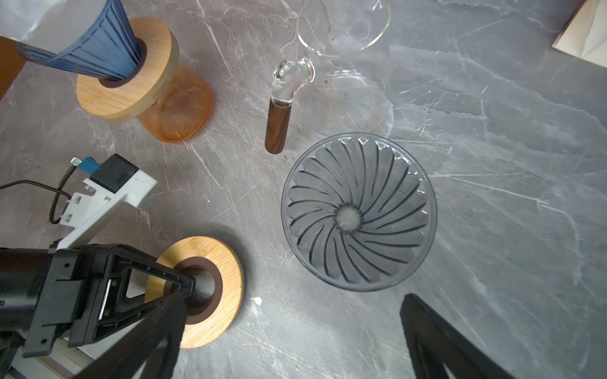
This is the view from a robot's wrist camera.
**Question:** Imagine showing someone this image flipped left-to-right; which object would they see farther right, the dark wooden handle or the blue ribbed cone?
**Answer:** the blue ribbed cone

**Question:** One person says the blue ribbed cone is left of the dark wooden handle in the camera view; another says right. Which word did the correct person use: right or left?
**Answer:** left

